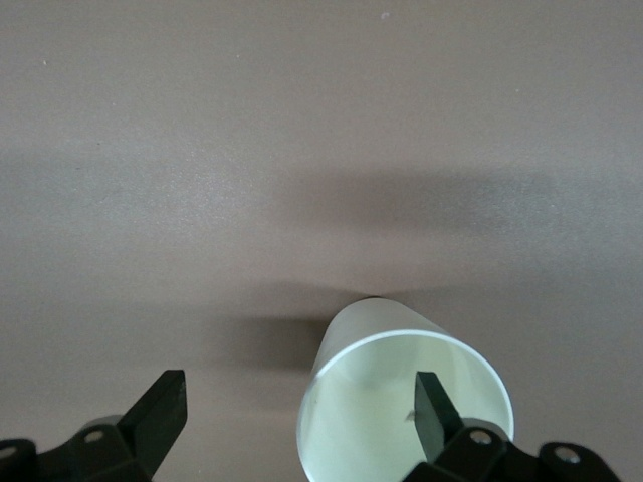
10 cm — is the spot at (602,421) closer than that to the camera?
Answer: No.
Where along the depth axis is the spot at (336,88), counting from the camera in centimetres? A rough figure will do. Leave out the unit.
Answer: 20
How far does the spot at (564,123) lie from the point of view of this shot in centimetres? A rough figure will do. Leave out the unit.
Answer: 21
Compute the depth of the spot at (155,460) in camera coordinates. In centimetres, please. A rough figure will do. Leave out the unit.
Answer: 13
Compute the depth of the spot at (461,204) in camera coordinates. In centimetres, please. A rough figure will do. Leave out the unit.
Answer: 21
